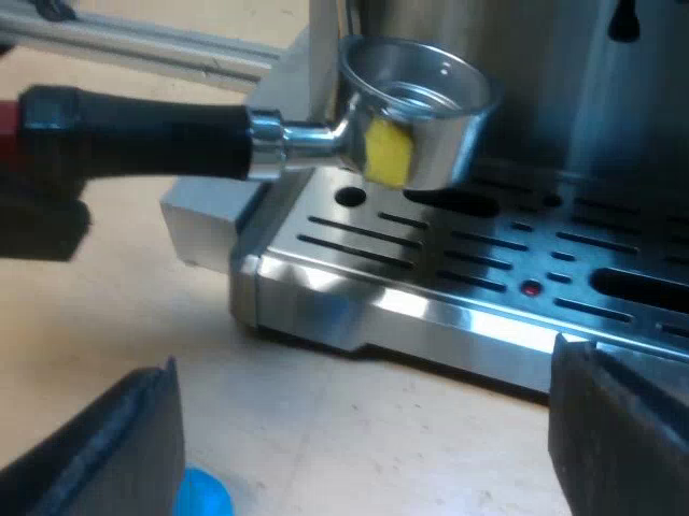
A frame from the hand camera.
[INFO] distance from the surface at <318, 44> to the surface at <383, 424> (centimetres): 22
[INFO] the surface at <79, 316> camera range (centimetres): 40
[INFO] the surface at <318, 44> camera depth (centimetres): 38
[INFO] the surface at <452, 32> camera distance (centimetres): 35
